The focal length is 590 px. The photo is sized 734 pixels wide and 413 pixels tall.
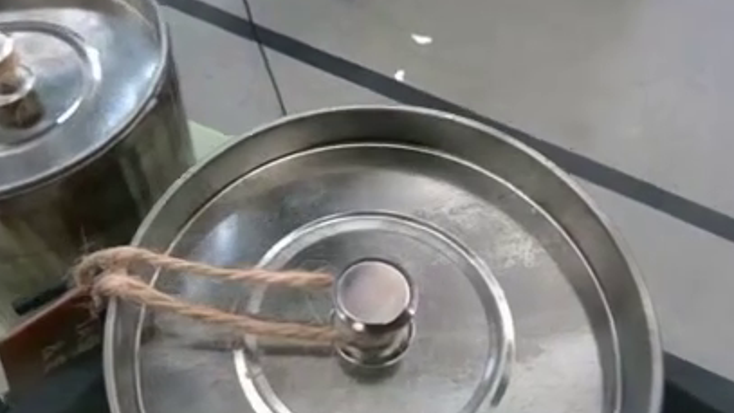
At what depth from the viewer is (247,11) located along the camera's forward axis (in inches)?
65.01

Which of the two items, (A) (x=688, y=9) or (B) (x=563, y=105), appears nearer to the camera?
(B) (x=563, y=105)

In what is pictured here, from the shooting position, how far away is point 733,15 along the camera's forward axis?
6.056 ft

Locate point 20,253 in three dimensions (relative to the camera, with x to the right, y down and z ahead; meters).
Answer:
(-0.071, 0.010, 0.113)

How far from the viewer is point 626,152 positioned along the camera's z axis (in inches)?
58.62

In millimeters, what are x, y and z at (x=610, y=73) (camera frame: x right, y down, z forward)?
(640, -350, 1654)

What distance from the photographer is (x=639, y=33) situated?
176.5 centimetres

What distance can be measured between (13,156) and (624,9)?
197.5 centimetres

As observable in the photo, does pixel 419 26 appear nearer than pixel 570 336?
No

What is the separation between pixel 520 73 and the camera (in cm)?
161.8

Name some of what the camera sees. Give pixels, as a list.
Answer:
- silver tin [365,334]

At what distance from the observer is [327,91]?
150.7 centimetres

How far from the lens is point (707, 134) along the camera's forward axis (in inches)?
61.19

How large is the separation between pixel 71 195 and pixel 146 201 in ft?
0.07

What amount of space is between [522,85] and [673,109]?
15.18 inches

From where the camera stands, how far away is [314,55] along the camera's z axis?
158.0 centimetres

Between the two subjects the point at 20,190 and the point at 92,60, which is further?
the point at 92,60

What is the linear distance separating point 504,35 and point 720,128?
1.946ft
